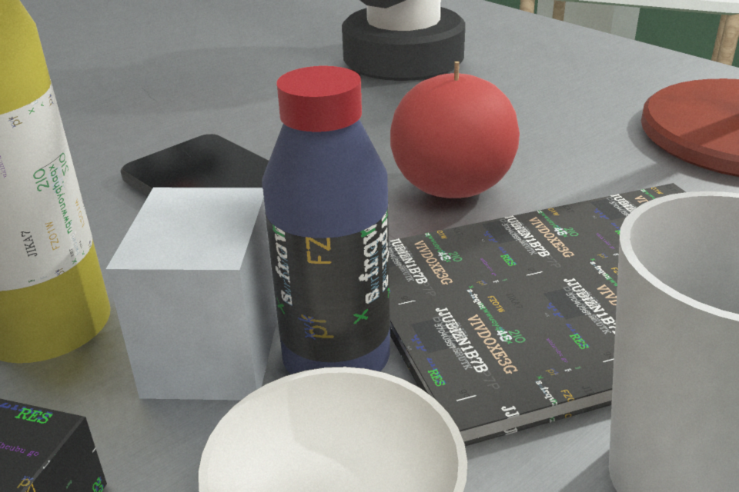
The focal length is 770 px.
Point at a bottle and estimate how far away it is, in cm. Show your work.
Pixel: (328, 226)
Edge pixels: (266, 221), (388, 217)
Apparent size = √((388 − 266)² + (221 − 217)²) = 122 px
True size ≈ 4.6 cm
Depth = focal length × true size ÷ apparent size = 770 × 4.6 ÷ 122 = 29.0 cm
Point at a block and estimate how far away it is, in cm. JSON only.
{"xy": [196, 293], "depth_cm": 29.0}
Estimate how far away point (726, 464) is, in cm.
23.4
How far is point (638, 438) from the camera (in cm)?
24.9
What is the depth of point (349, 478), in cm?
27.9
